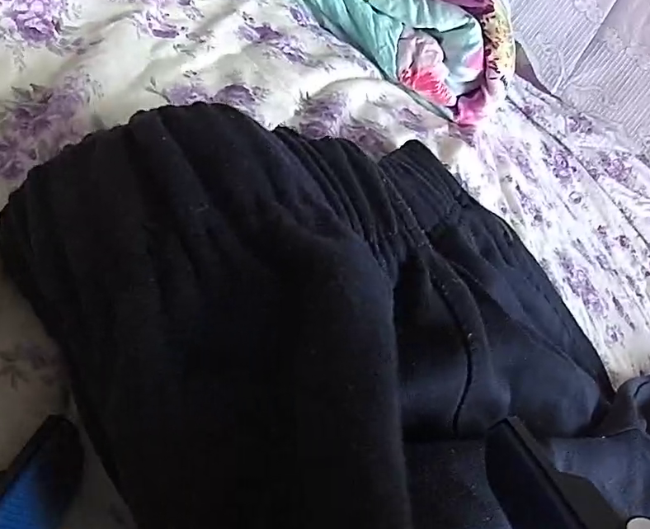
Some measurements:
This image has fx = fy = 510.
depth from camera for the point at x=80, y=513 Roughly 0.087 m
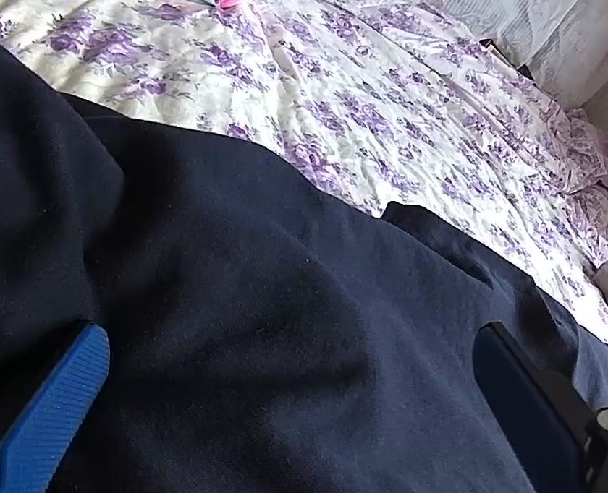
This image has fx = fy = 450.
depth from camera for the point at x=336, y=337 Roughly 0.134 m
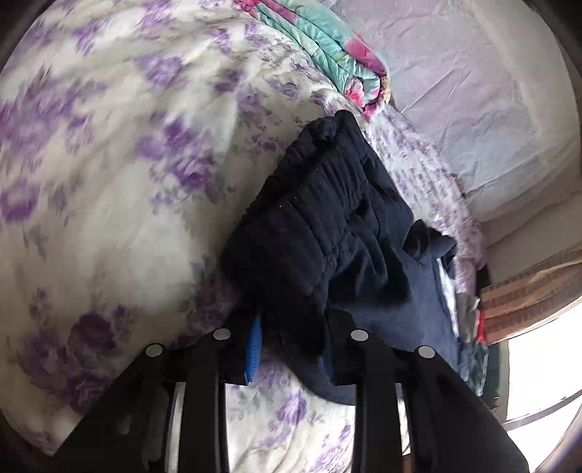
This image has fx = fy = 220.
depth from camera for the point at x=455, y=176 Roughly 0.736 m
